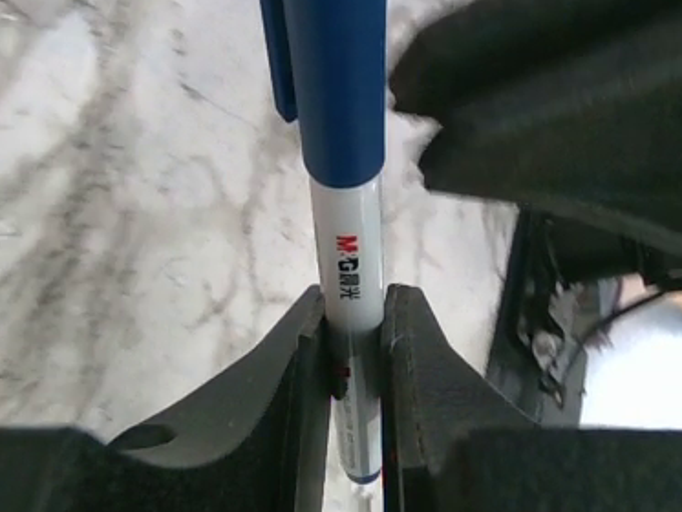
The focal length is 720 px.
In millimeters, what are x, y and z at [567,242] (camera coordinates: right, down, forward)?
(162, -10, 503)

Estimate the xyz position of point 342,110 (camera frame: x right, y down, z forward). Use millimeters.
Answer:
(0, -17, 84)

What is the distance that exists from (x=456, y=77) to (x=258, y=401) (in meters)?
0.053

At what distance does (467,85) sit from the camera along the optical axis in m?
0.104

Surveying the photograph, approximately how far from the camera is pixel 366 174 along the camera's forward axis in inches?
3.70

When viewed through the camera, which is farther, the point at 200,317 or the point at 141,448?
the point at 200,317

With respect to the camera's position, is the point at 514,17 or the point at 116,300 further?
the point at 116,300

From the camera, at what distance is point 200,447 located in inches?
2.78

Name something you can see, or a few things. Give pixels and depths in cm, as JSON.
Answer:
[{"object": "blue pen cap", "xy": [335, 4], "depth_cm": 7.3}]

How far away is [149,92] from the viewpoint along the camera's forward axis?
0.918ft

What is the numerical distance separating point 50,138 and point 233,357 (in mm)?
108

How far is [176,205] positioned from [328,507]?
0.146m

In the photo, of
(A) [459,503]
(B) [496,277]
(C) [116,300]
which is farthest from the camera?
(B) [496,277]

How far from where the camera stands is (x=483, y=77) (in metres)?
0.103

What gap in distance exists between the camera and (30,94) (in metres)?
0.243

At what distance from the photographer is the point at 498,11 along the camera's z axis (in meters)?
0.096

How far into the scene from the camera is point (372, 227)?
0.336ft

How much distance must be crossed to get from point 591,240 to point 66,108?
363 mm
